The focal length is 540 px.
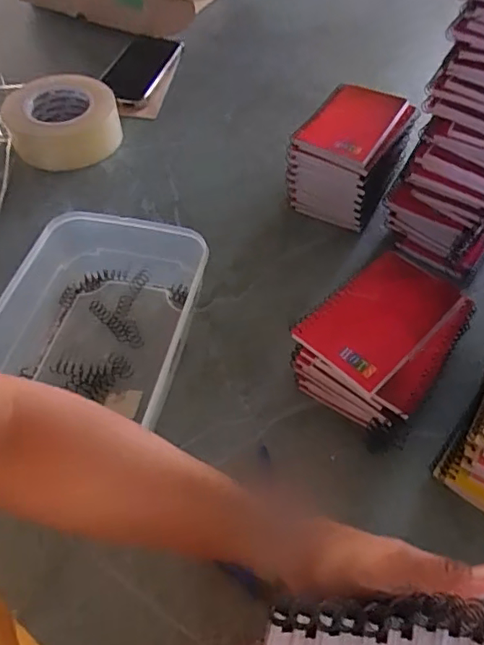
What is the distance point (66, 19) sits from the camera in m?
1.018

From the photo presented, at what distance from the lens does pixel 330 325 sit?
1.449ft

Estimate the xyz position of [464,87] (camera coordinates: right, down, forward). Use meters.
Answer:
(0.198, -0.210, 0.464)

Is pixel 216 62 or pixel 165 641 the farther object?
pixel 216 62

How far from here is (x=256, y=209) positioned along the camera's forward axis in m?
0.677

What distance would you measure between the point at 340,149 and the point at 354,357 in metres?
0.264

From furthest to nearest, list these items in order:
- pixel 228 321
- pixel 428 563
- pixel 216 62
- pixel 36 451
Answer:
1. pixel 216 62
2. pixel 228 321
3. pixel 36 451
4. pixel 428 563

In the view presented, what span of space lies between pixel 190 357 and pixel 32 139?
15.85 inches

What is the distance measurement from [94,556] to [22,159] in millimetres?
552

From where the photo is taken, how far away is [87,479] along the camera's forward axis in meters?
0.314

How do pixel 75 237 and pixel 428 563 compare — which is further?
pixel 75 237

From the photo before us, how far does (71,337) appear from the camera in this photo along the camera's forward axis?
1.774ft

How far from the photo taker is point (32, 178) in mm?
720

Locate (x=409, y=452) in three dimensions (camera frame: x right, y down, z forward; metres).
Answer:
(0.147, 0.113, 0.464)

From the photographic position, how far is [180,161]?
71.4 centimetres

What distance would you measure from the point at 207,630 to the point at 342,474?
0.512 ft

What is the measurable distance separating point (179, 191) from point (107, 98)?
163 millimetres

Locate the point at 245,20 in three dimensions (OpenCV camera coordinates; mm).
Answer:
(9, -639, 1134)

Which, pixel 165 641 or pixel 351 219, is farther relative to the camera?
pixel 351 219

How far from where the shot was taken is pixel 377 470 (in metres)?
0.457

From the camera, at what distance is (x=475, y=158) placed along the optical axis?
1.632 feet

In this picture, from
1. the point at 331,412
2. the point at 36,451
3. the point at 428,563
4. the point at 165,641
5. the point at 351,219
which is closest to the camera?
the point at 428,563

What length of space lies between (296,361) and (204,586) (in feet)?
0.630
